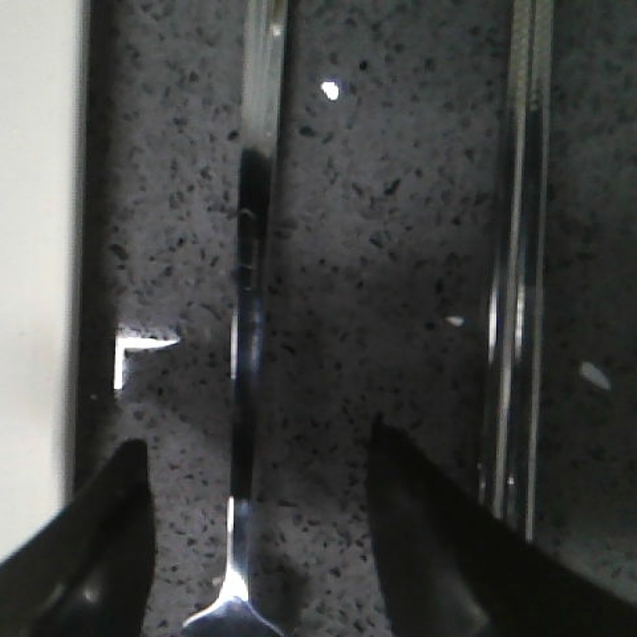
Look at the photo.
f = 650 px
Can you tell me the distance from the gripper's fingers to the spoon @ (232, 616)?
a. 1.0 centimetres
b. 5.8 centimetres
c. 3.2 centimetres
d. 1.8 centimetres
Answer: b.
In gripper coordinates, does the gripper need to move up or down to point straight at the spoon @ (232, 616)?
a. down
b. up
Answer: a.
